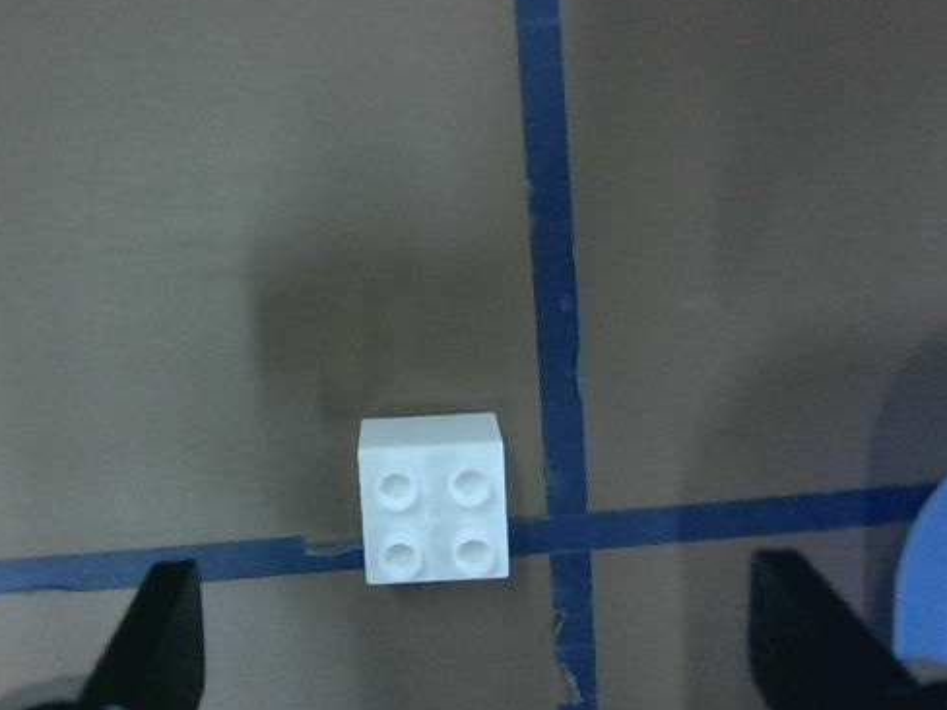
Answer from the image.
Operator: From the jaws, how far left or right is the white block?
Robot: Best guess: 6mm to the left.
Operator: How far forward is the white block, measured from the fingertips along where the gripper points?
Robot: Close to 38mm.
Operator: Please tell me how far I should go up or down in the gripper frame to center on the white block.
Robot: 6mm up.
